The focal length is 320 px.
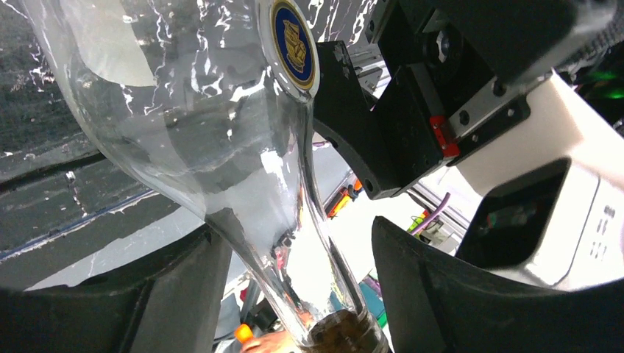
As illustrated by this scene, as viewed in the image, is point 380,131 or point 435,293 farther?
point 380,131

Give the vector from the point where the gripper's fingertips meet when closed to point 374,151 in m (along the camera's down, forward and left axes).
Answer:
(-0.033, 0.023, -0.040)

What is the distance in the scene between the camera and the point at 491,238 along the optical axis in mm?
112

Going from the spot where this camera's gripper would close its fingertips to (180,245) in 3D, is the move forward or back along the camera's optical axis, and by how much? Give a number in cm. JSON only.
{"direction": "back", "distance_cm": 5.1}

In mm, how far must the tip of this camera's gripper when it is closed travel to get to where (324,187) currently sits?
654

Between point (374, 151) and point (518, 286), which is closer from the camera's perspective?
point (518, 286)

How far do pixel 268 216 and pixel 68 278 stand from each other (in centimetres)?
33.4

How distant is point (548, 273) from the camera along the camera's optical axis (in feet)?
0.29

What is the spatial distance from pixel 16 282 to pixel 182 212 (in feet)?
0.56

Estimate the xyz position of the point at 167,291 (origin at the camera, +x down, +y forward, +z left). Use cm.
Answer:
(2.7, 7.6, 3.3)

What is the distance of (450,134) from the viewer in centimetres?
13.5

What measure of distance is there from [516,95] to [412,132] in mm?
52

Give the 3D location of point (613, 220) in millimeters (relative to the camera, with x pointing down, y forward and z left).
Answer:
(12, 92, -90)

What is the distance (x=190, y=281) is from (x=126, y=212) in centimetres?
28.6

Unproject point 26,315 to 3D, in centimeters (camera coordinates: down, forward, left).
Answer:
(1.8, 4.1, 3.7)

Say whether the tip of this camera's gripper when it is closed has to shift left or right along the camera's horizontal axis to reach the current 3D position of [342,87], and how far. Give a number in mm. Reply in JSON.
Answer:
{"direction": "right", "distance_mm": 23}

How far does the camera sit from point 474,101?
11.8cm

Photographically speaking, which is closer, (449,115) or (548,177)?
(548,177)

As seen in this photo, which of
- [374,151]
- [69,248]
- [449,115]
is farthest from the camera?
[69,248]

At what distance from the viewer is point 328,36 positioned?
39.5 centimetres

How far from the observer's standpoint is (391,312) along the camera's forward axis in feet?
0.36

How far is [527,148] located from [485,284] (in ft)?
0.22

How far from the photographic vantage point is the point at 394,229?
0.11 meters

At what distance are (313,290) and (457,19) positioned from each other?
104 mm

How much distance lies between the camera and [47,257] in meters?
0.29

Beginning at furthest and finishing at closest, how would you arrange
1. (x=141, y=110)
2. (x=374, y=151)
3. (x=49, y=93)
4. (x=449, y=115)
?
(x=49, y=93), (x=374, y=151), (x=449, y=115), (x=141, y=110)

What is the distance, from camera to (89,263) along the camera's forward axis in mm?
341
